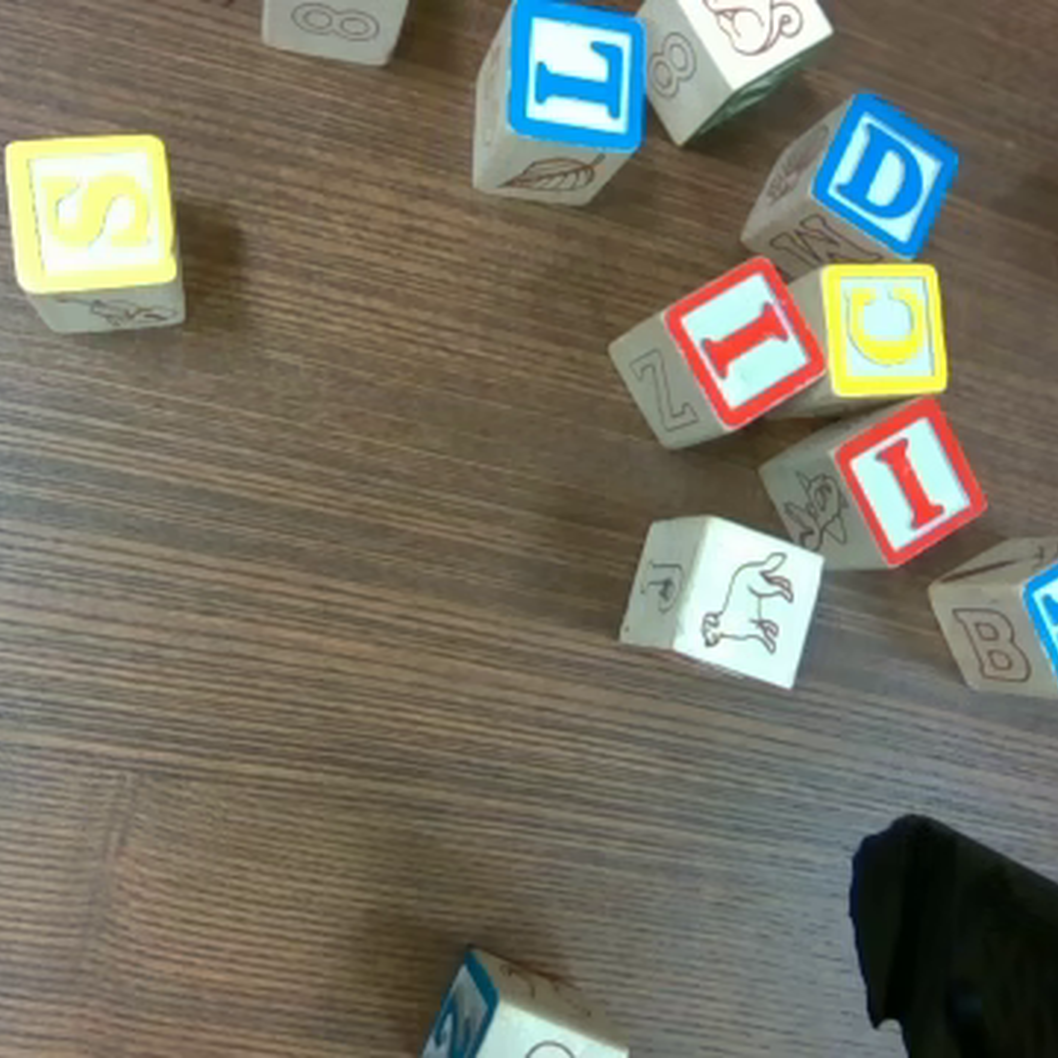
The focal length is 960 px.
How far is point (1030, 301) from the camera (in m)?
0.253
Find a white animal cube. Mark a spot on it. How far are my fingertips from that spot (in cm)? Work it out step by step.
Where the fingertips would meet: at (408, 869), depth ≈ 9.5 cm
White animal cube: at (727, 601), depth ≈ 20.0 cm
Ahead = object depth - fingertip depth = 20.0 - 9.5 = 10.5 cm
Right of the fingertips ≈ 6.6 cm
Down from the fingertips ≈ -1.9 cm
Distance = √(ahead² + right² + down²) = √(10.5² + 6.6² + (-1.9)²) = 12.5 cm
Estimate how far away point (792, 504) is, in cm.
23.0
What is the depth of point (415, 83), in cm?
22.6
